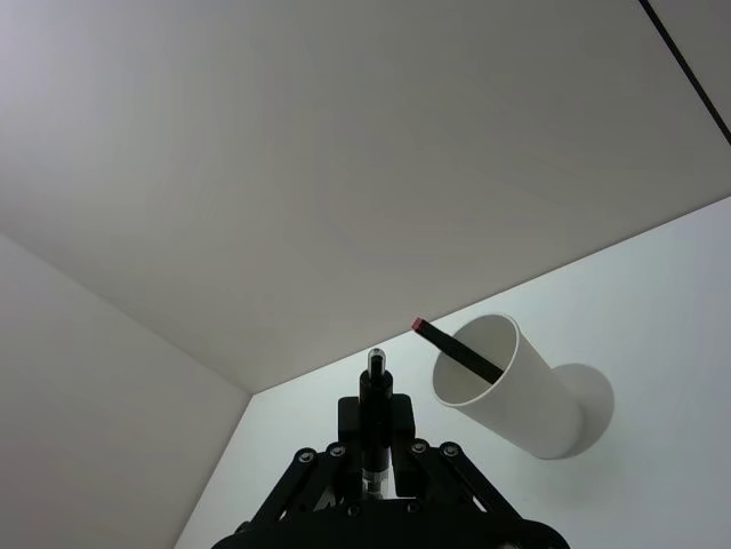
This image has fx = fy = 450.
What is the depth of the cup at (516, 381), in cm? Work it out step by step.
True size ≈ 7.5 cm
Edge pixels: (490, 429), (535, 350)
Apparent size = √((535 - 490)² + (429 - 350)²) = 91 px
Depth = focal length × true size / apparent size = 450 × 7.5 / 91 = 37.1 cm
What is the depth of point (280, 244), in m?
0.603
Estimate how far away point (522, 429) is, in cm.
37.0
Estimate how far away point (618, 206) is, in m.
0.466
